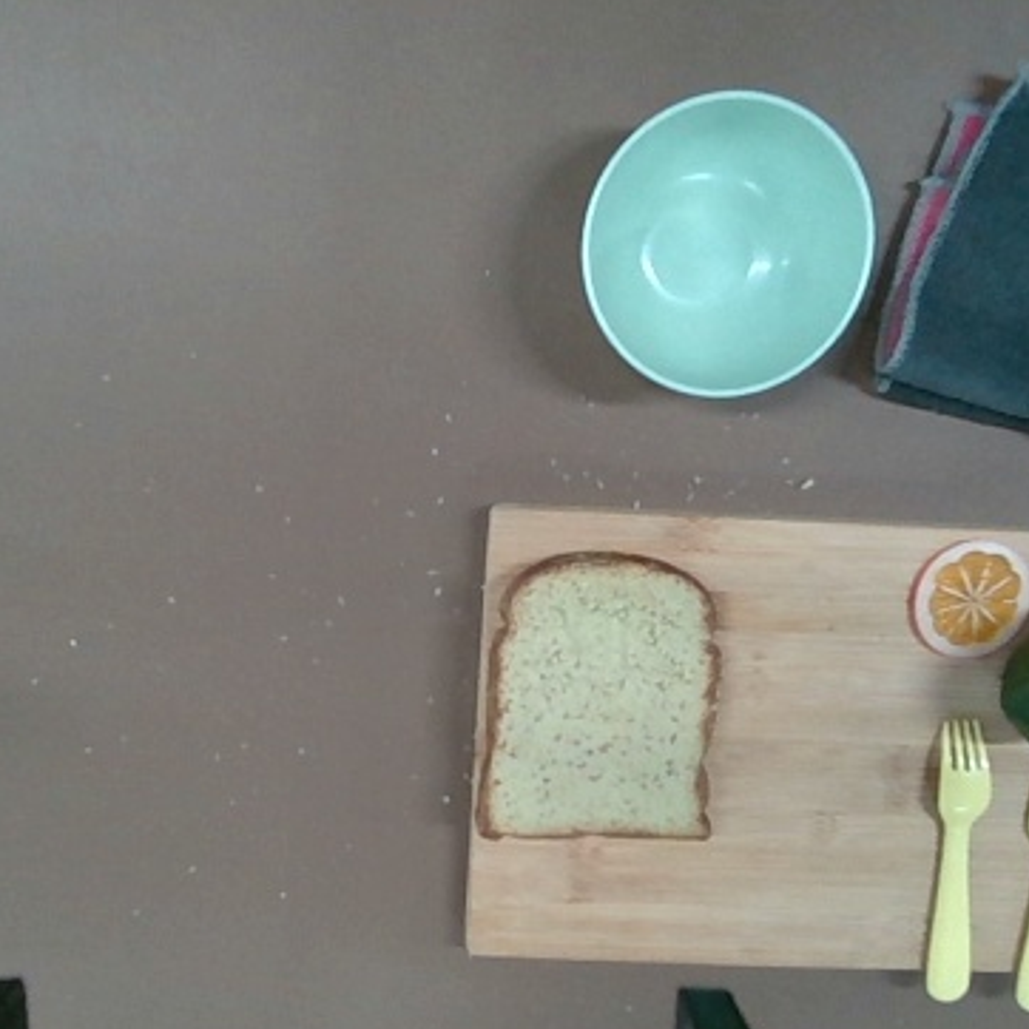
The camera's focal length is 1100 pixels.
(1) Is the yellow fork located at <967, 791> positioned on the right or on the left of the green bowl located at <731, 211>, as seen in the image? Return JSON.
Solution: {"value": "right"}
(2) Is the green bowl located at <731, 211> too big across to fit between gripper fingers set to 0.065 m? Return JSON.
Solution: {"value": true}
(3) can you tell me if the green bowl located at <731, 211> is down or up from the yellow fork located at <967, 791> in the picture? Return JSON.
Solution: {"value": "up"}
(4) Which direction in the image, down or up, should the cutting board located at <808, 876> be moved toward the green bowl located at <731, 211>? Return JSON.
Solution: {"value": "up"}
